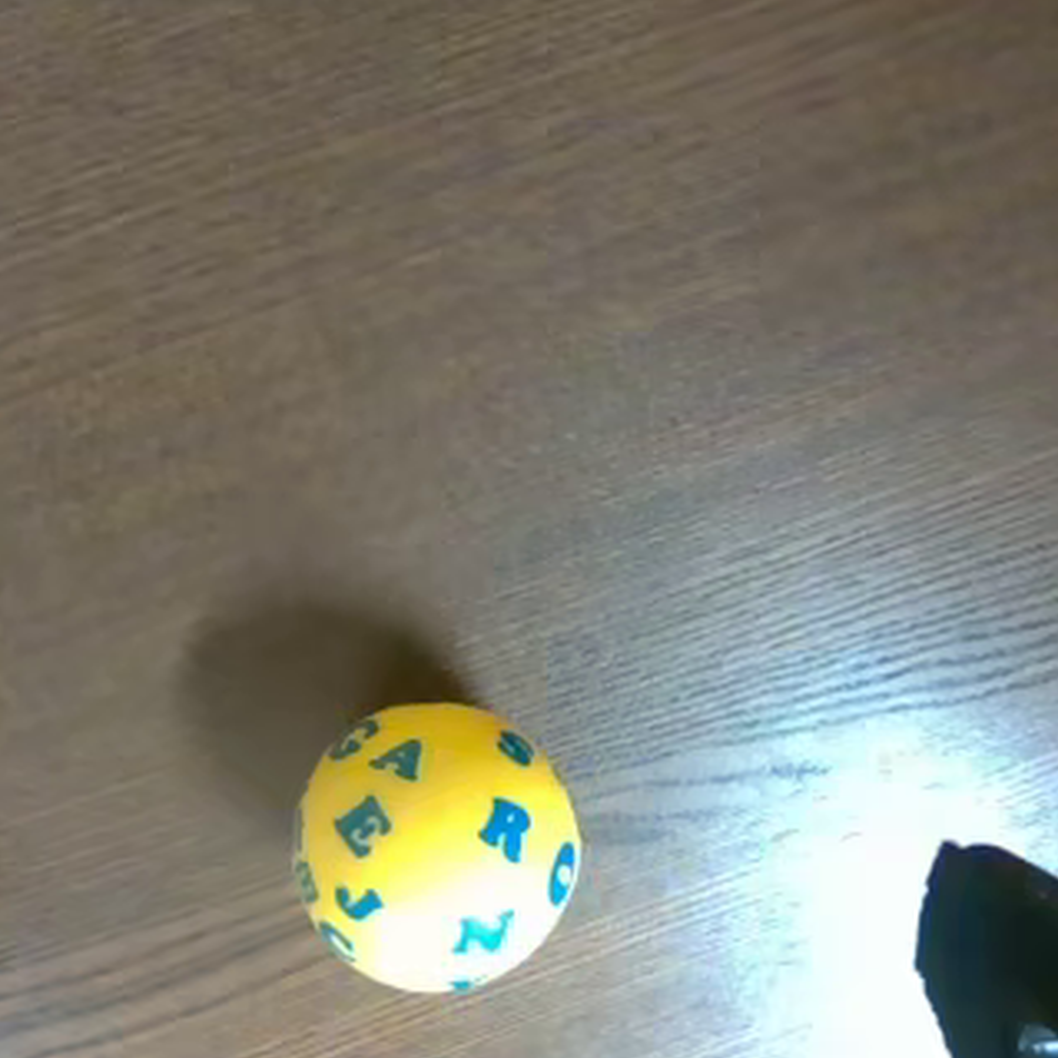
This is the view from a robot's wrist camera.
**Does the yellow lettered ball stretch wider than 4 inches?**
no

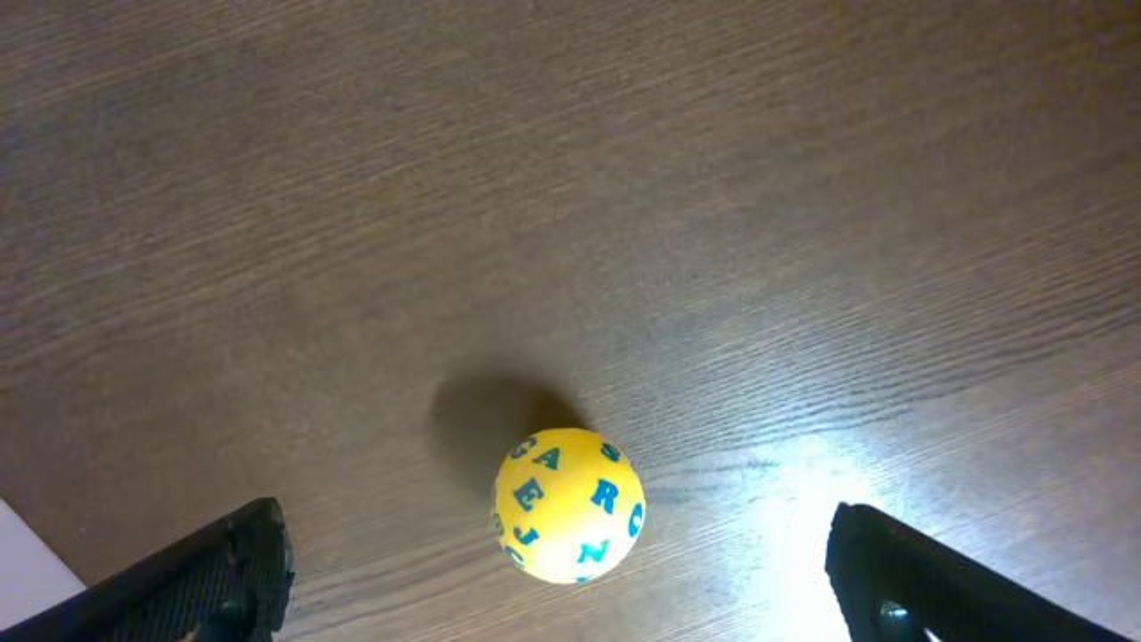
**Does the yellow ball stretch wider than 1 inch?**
yes

